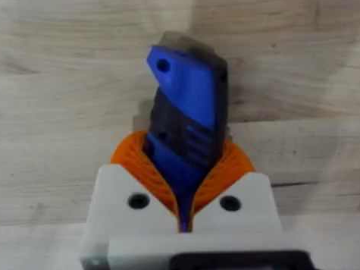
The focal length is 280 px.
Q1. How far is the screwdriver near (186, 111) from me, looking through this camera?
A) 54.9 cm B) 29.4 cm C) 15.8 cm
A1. C

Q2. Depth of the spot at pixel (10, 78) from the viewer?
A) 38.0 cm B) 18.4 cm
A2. B

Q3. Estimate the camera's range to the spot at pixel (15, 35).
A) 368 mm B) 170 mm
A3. B

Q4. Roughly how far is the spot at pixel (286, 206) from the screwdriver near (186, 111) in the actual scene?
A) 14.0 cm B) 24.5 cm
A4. A

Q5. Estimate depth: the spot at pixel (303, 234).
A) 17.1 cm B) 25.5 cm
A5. B

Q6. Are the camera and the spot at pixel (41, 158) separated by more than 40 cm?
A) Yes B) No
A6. B

